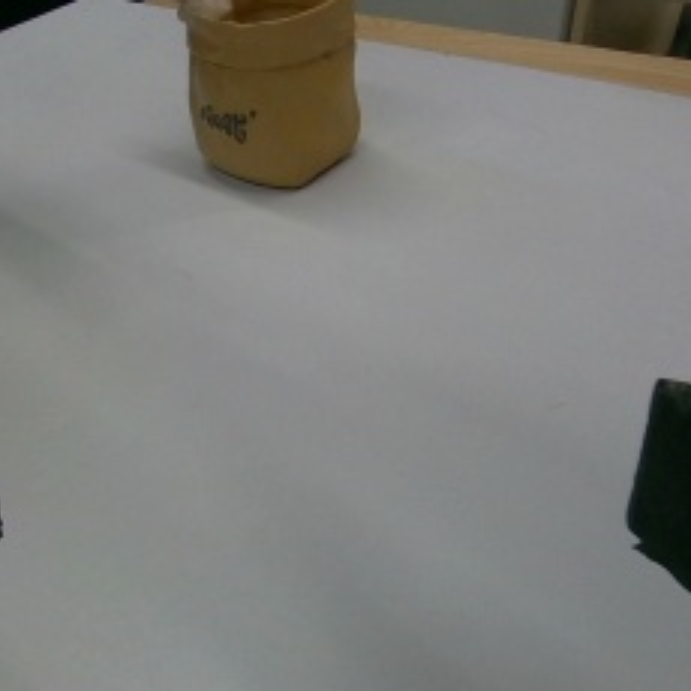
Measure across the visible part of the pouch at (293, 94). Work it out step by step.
Real size ≈ 7.7 cm
Endpoints: (190, 94), (356, 94)
Size in pixels = 356 − 190 = 166 px
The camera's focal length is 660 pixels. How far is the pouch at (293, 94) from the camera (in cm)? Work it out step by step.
Depth = focal length × real size / size in pixels = 660 × 7.7 / 166 = 30.6 cm
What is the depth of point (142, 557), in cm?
18.0
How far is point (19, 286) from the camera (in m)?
0.287
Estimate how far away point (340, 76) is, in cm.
29.0
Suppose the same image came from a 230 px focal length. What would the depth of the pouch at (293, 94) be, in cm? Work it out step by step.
Depth = focal length × real size / size in pixels = 230 × 7.7 / 166 = 10.7 cm
